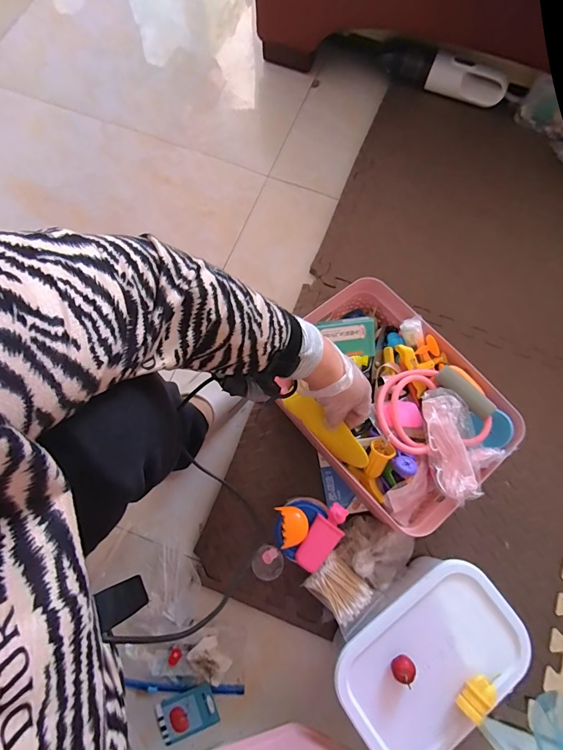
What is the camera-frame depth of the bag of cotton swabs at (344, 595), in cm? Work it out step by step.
Opposite edges: (318, 568), (362, 613)
Physical size across the view ~ 9.0 cm
Size in the image = sqrt((362 - 318)**2 + (613 - 568)**2) = 63 px
Focal length ~ 370 px
Distance from the camera = focal length * physical size / size in the image = 370 * 9.0 / 63 = 52.9 cm
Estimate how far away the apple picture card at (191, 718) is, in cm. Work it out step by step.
Opposite edges: (158, 726), (215, 702)
Physical size across the view ~ 9.9 cm
Size in the image = sqrt((215 - 158)**2 + (726 - 702)**2) = 62 px
Distance from the camera = focal length * physical size / size in the image = 370 * 9.9 / 62 = 59.1 cm
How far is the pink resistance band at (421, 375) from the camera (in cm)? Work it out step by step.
Opposite edges: (375, 416), (491, 416)
Physical size across the view ~ 17.6 cm
Size in the image = 491 - 375 = 116 px
Distance from the camera = focal length * physical size / size in the image = 370 * 17.6 / 116 = 56.1 cm
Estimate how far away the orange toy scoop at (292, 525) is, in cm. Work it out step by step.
Opposite edges: (285, 505), (285, 549)
Physical size across the view ~ 6.2 cm
Size in the image = 549 - 505 = 44 px
Distance from the camera = focal length * physical size / size in the image = 370 * 6.2 / 44 = 52.1 cm
